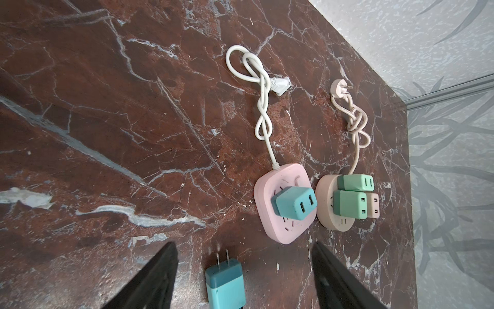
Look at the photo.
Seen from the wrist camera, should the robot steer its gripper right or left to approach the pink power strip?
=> right
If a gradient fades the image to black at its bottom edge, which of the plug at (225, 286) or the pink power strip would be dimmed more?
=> the plug
